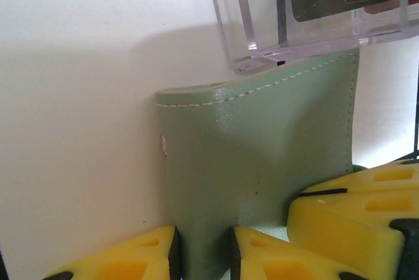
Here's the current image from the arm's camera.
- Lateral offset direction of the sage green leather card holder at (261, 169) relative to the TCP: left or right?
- Right.
